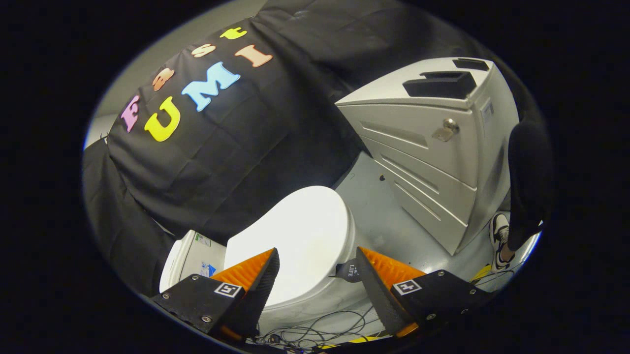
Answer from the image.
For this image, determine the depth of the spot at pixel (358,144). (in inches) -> 48.0 inches.
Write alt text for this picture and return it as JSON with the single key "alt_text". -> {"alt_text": "Fisheye view of a gripper near a white toilet and a white cabinet, with colourful letters on a black backdrop"}
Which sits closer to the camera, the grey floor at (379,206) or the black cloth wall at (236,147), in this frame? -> The grey floor.
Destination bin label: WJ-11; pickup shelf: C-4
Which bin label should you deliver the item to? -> Bin WJ-11
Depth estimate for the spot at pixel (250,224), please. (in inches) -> 41.2 inches.
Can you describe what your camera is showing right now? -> A fisheye view shows my two orange-and-black gripper fingers in front of a white toilet with its lid down, with a white drawer cabinet to the right and colourful letters on a black cloth backdrop.
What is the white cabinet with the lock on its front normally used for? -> It is normally used for storing things such as files or office supplies.
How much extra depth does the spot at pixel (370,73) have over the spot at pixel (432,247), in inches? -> 9.1 inches.
